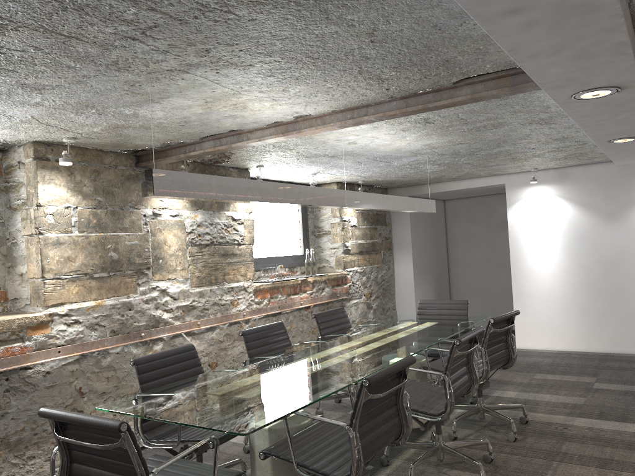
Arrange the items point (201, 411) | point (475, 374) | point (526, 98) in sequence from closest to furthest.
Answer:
point (201, 411)
point (526, 98)
point (475, 374)

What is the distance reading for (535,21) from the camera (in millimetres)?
1652

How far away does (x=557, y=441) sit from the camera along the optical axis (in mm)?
3637

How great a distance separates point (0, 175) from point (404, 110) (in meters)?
2.65

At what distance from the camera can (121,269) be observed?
390cm

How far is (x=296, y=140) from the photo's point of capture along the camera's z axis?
154 inches

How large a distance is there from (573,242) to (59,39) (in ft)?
19.5

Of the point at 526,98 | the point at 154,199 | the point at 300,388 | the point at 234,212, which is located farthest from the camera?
the point at 234,212

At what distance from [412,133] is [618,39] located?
210cm

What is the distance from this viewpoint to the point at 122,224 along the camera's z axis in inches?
155

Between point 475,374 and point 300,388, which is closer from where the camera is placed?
point 300,388

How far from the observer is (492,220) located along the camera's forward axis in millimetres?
8229

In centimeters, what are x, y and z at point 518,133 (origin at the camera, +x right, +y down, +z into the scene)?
(152, -79, 416)

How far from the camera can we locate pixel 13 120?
2.94 meters

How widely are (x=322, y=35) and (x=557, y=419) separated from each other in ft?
11.2

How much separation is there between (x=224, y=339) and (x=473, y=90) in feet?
9.87

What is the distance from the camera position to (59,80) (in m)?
2.34

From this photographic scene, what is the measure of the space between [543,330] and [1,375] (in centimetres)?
566

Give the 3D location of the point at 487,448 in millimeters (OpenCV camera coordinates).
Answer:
(1037, 1288, 3364)

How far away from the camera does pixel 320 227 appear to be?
21.8 feet

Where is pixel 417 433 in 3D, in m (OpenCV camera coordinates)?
(0.72, 1.41, 3.95)

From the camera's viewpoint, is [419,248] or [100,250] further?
[419,248]
